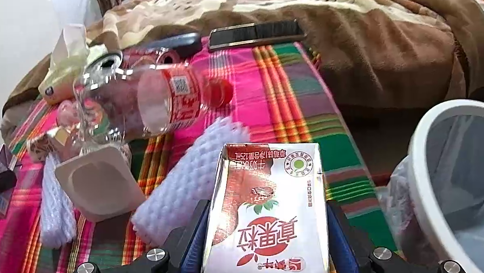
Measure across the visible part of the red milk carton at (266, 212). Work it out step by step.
Physical size ≈ 4.7 cm
Opposite edges: (210, 212), (326, 213)
Apparent size = √((326 − 210)² + (213 − 212)²) = 116 px
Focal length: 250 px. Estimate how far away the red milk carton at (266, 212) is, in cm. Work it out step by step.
Distance = focal length × physical size ÷ apparent size = 250 × 4.7 ÷ 116 = 10.1 cm
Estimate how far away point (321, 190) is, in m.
0.104
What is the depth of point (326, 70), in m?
0.537
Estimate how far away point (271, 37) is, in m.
0.360
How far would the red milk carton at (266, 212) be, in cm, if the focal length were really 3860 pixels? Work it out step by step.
Distance = focal length × physical size ÷ apparent size = 3860 × 4.7 ÷ 116 = 156.4 cm
